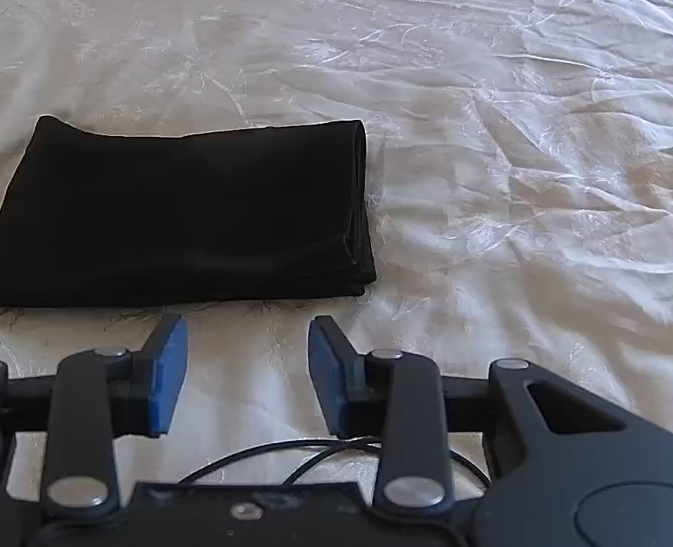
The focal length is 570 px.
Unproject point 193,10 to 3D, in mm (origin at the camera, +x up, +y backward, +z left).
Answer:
(327, -646, 173)

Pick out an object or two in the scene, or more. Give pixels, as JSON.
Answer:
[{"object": "thin black cable", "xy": [310, 462]}]

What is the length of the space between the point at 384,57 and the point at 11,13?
0.507 m

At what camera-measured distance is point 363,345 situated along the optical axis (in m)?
0.391

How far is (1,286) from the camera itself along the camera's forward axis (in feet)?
1.333

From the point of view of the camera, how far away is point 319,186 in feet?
1.425

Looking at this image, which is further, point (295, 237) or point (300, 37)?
point (300, 37)

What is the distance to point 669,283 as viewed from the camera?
0.398m

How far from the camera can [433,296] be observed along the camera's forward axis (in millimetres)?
409

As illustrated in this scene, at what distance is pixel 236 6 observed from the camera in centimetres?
64.1

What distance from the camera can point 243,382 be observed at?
0.375 metres

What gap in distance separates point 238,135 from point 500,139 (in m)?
0.232

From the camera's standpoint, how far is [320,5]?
0.632 meters

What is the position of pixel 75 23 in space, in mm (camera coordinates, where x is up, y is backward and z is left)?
(324, -643, 338)

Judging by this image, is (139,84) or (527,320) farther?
(139,84)

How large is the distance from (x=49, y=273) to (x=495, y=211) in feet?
1.174

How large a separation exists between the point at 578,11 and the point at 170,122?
1.634 feet

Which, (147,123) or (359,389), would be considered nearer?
(359,389)
